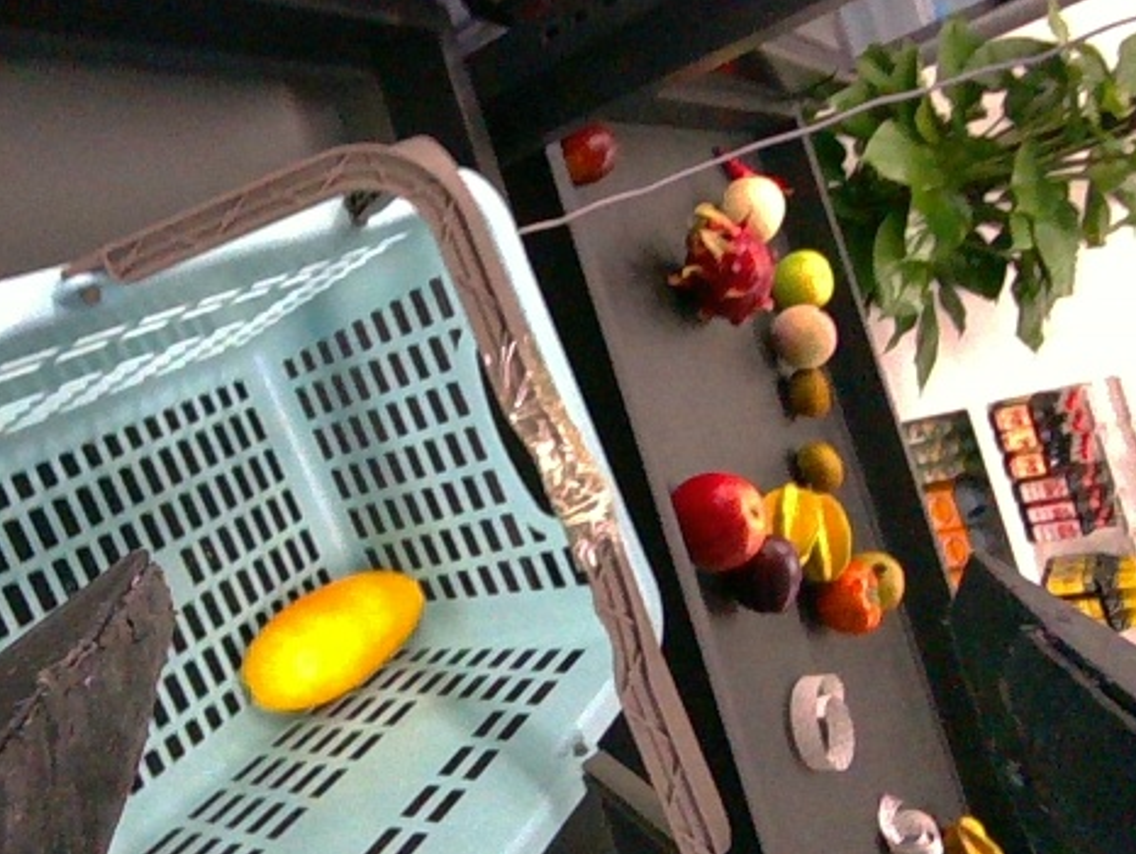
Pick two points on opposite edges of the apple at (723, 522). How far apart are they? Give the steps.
Real span ≈ 9.3 cm
Endpoints: (711, 473), (734, 566)
Span in the image = sqrt((734 - 711)^2 + (566 - 473)^2) = 96 px
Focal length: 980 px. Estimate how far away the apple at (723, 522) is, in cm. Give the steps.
Distance from the camera = focal length * real span / span in the image = 980 * 9.3 / 96 = 94.9 cm
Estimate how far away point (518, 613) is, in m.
0.587
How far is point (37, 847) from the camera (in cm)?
7.7
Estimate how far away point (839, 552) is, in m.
1.180
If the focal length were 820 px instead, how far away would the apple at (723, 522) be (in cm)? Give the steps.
Distance from the camera = focal length * real span / span in the image = 820 * 9.3 / 96 = 79.4 cm
